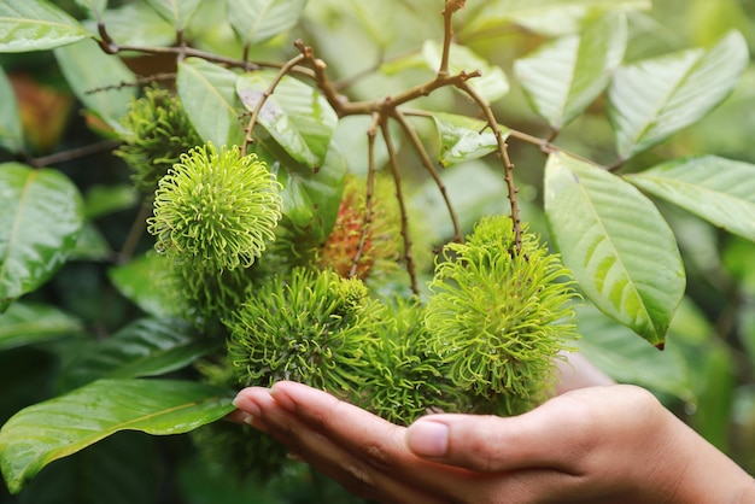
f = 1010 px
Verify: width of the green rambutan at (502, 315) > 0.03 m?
yes
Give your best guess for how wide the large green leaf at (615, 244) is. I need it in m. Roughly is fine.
0.04 m
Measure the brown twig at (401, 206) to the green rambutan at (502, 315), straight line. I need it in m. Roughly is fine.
0.07 m
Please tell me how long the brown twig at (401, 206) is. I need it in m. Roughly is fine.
0.07 m
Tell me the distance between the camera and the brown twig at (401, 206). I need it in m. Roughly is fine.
0.38 m
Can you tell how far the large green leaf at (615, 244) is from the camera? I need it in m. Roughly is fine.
0.36 m
